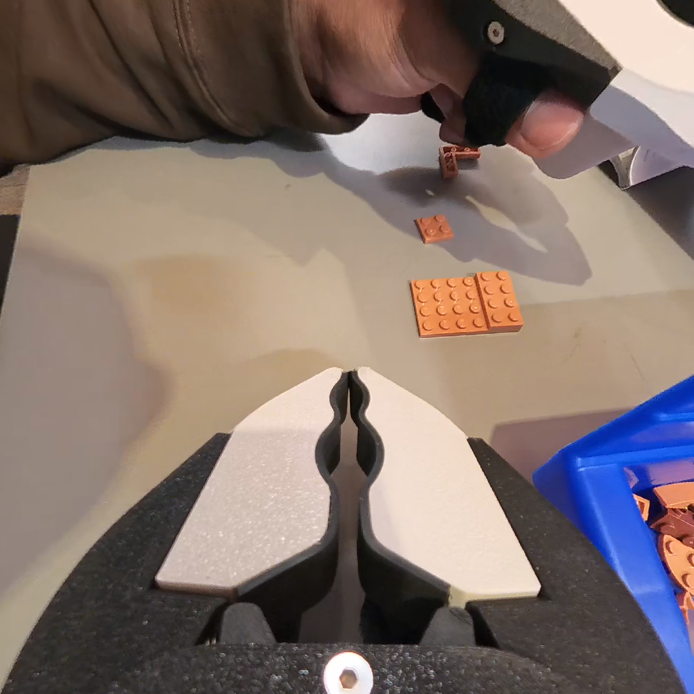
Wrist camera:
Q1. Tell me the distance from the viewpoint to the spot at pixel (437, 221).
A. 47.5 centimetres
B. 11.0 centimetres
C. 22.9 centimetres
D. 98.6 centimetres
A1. C.

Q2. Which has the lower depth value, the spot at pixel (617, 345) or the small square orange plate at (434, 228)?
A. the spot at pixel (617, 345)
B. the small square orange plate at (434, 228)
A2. A.

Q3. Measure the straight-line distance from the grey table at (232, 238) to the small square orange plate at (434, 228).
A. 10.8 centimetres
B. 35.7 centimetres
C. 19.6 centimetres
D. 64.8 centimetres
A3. A.

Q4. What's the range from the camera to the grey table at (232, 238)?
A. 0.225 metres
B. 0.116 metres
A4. A.

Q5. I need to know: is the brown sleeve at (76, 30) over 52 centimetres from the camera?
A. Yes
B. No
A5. B.

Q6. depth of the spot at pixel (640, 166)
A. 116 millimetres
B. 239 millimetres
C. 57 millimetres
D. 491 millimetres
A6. B.

